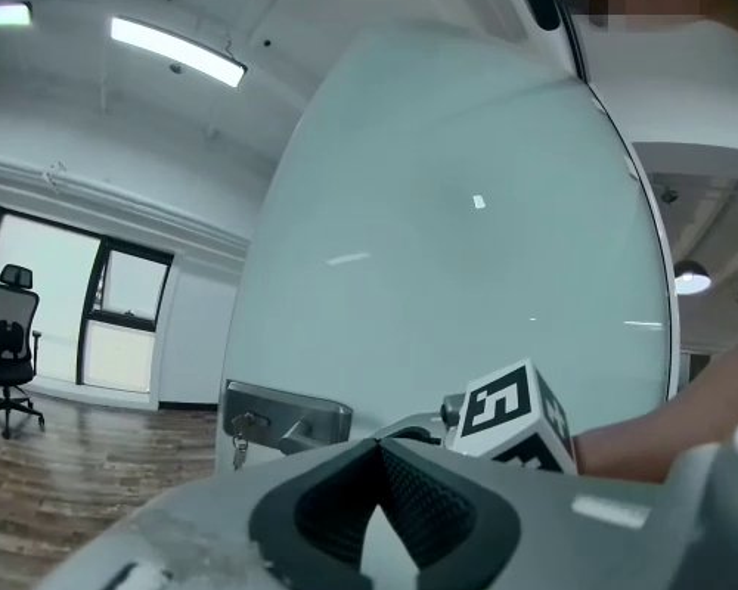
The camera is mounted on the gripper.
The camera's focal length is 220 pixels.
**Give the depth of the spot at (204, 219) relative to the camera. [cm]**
191.5 cm

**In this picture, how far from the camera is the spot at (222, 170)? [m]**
2.268 m

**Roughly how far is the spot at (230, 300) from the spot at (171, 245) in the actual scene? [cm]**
94.3 cm

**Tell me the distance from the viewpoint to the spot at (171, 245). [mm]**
2022 mm

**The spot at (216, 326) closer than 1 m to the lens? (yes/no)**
No

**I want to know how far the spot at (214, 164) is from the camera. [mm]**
2200 mm

